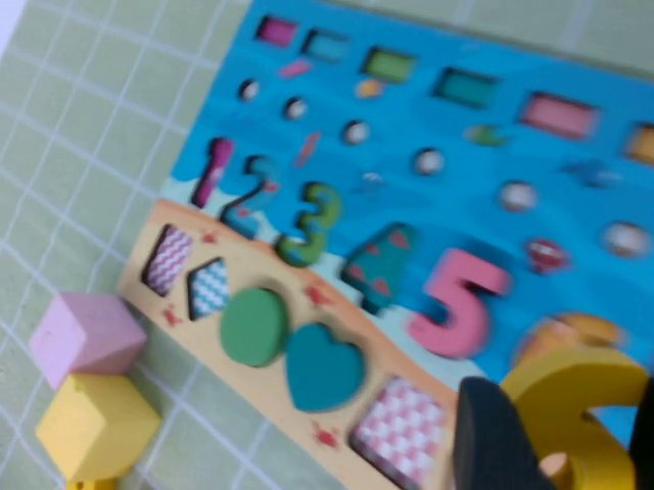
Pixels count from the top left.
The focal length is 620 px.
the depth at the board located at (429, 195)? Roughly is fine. Estimated at 25 cm.
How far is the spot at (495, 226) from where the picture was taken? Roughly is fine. Around 23 cm.
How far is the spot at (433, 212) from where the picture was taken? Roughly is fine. Roughly 25 cm.
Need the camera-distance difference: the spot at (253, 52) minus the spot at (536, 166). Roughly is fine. Around 9 cm, I think.
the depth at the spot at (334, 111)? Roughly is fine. Around 28 cm.
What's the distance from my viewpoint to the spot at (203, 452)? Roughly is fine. It's 31 cm away.
